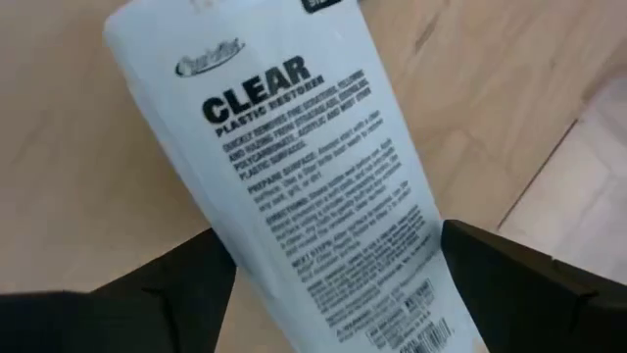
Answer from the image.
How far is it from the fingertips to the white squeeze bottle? That's about 4 cm.
